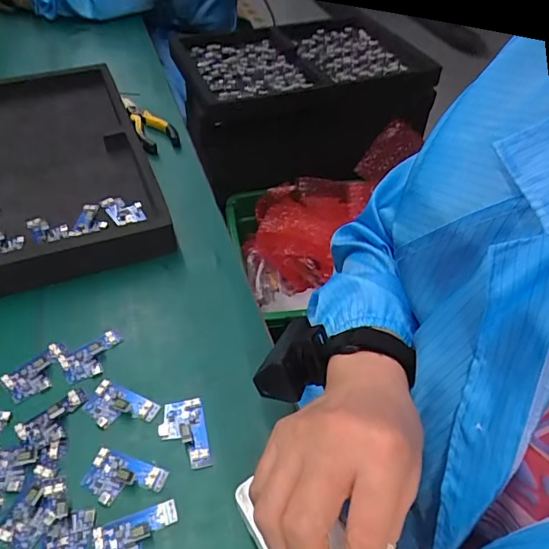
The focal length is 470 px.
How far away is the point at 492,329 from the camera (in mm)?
253

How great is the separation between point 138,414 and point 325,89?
1.924ft

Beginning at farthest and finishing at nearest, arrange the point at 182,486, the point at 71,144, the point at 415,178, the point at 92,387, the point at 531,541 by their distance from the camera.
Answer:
the point at 71,144
the point at 92,387
the point at 182,486
the point at 415,178
the point at 531,541

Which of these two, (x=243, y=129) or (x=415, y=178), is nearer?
(x=415, y=178)

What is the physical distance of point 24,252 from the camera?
1.513ft

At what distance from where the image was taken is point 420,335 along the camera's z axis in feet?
0.973

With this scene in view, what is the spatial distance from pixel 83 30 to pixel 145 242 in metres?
0.619

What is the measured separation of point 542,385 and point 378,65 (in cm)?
79.3

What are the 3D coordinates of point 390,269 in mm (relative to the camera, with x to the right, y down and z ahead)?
(99, -4, 397)

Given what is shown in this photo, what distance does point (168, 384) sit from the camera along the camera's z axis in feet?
1.352

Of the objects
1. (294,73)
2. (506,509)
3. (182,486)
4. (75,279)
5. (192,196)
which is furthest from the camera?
(294,73)

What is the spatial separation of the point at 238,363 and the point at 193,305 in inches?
3.10

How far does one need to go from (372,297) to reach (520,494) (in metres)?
0.156

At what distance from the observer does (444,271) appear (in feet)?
0.966

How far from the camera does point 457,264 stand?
0.287 metres

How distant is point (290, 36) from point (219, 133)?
331mm

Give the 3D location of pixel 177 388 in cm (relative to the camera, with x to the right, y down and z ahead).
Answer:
(-8.6, 10.1, 41.0)

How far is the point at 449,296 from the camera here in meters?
0.287

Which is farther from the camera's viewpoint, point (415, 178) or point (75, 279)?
point (75, 279)

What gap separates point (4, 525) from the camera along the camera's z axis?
334 millimetres

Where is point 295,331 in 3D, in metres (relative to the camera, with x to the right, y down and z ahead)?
(0.016, 0.044, 0.362)

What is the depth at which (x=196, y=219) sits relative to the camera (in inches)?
31.19

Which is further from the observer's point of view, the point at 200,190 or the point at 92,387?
the point at 200,190
